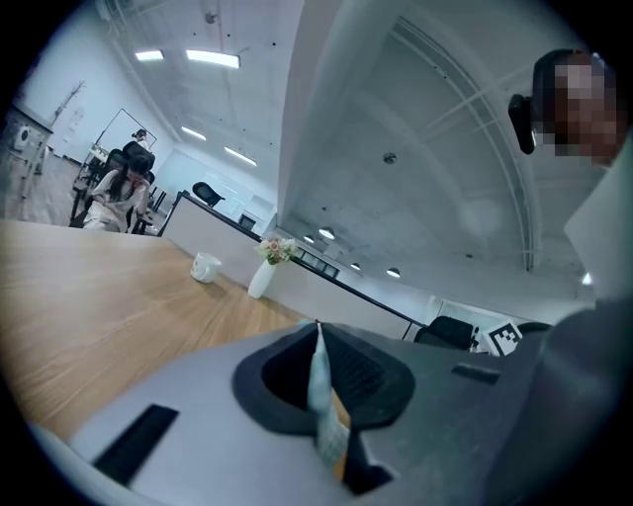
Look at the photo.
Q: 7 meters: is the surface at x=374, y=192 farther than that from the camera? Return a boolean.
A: False
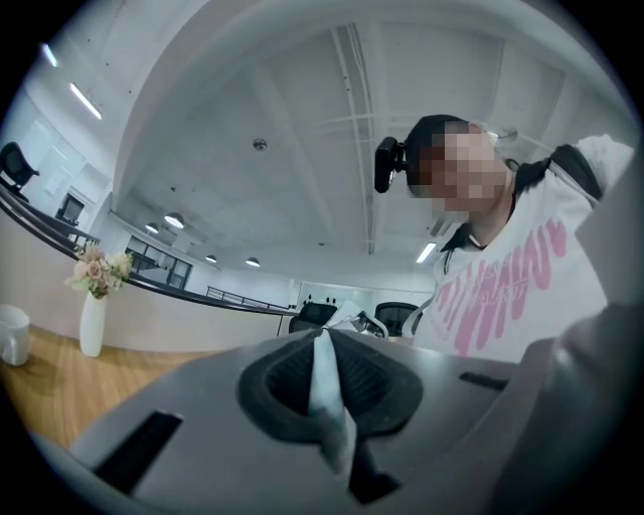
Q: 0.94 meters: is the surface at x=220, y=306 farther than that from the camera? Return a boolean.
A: False
